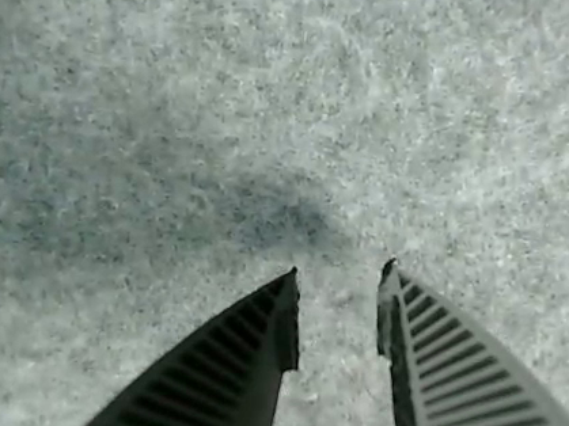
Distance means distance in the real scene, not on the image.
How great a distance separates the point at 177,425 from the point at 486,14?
0.098 meters

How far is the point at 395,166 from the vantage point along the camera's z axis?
0.135m

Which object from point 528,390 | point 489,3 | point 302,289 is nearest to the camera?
point 528,390

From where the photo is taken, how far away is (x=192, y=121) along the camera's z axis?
0.456ft

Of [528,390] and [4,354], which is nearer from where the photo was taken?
[528,390]

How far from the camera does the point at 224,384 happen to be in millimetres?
97

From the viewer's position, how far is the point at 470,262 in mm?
139

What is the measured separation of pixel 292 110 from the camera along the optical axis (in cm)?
13.5

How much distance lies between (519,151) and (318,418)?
3.20 inches

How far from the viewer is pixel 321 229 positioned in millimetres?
142

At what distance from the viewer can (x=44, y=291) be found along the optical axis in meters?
0.155

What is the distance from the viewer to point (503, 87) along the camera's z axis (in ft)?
0.419

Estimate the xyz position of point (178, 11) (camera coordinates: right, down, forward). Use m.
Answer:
(-0.023, -0.043, 0.133)

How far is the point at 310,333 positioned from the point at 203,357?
0.166 feet

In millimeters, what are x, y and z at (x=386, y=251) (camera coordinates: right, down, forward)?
(24, 9, 141)

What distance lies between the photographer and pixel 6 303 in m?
0.158

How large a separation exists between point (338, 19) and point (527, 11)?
39 mm

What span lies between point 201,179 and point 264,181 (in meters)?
0.014

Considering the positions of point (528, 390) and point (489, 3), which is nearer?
point (528, 390)

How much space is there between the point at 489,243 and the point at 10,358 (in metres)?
0.122

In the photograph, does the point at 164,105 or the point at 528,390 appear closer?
the point at 528,390

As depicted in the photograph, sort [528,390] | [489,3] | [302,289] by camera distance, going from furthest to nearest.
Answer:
1. [302,289]
2. [489,3]
3. [528,390]

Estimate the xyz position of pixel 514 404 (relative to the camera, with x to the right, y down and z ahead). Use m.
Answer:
(0.032, 0.027, 0.086)
